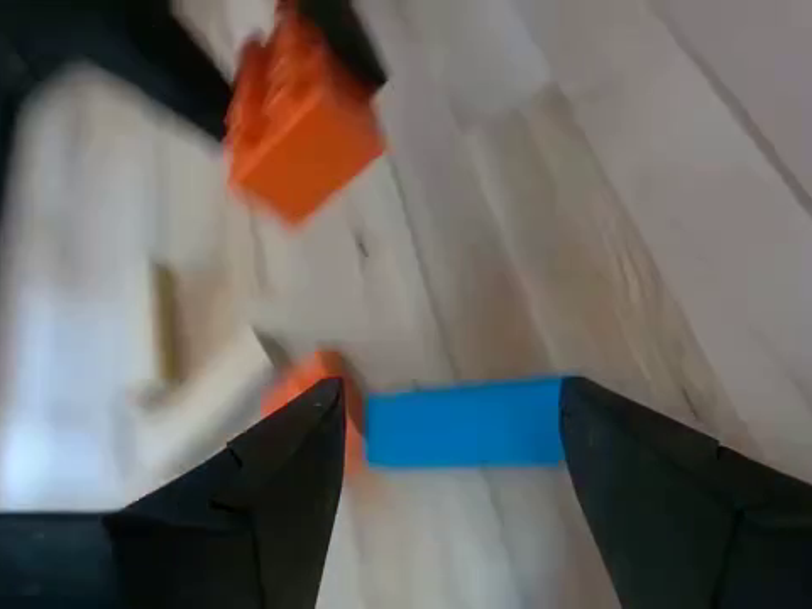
**Question:** How far does the blue rectangular plastic brick located at (464,423) sit to either side of the jaws? Use a full sentence.
**Answer:** Seen from the wrist camera, the blue rectangular plastic brick located at (464,423) is offset from the fingertips by 0.010 m right.

**Question:** Does the robot need to move its hand up or down, as its camera sees things, to point at the blue rectangular plastic brick located at (464,423)? Use a full sentence.
**Answer:** To face the blue rectangular plastic brick located at (464,423) head-on, the arm should shift in its camera frame down.

**Question:** How far away along the pointing direction is the blue rectangular plastic brick located at (464,423) from the gripper fingertips? Use a full sentence.
**Answer:** The fingertips would come level with the blue rectangular plastic brick located at (464,423) after a forward move of 0.054 m.

